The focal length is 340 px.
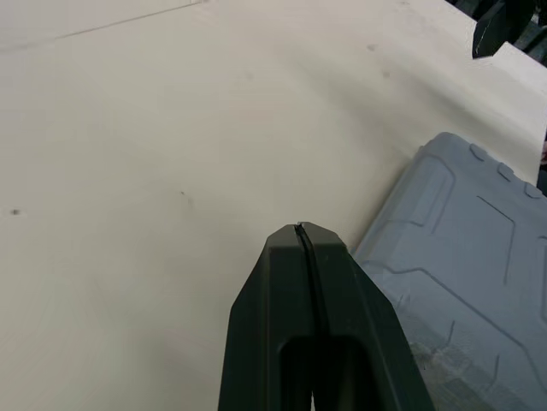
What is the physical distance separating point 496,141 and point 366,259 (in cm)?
26.7

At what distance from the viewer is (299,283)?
0.065 m

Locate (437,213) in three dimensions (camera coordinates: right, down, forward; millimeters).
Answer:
(105, 5, 212)

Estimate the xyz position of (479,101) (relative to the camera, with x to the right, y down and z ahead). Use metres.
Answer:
(0.243, -0.122, 0.390)

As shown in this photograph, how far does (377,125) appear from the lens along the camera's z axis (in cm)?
29.2

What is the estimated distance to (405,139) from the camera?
29.3 centimetres

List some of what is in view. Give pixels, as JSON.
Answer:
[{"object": "case", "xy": [467, 256]}]

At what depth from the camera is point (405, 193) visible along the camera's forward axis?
226 millimetres

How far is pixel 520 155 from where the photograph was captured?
0.347 meters

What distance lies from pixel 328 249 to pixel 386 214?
0.157 metres

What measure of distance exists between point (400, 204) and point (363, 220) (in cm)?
2.6

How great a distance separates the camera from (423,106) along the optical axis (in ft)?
1.127

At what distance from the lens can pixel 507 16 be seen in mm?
232

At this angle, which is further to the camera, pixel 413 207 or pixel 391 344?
pixel 413 207

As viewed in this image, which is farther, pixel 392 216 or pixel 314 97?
pixel 314 97

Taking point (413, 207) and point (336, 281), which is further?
point (413, 207)

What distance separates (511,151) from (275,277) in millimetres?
379

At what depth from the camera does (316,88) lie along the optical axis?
29.8cm
